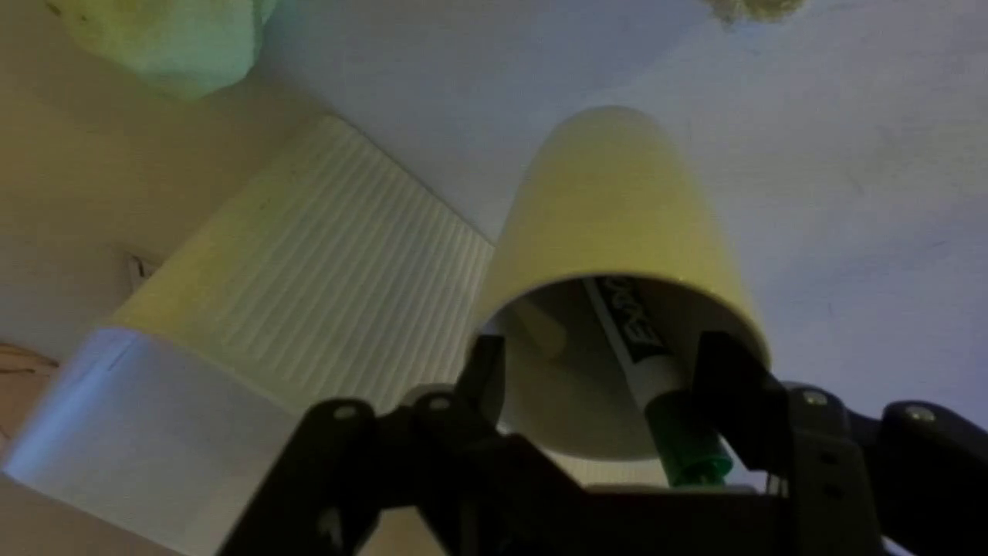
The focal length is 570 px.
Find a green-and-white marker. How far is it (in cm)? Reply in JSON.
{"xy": [695, 456], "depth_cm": 13.9}
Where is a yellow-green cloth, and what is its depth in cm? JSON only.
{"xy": [183, 41], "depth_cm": 21.6}
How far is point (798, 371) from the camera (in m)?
0.37
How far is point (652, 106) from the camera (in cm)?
26.0
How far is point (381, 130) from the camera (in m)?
0.30
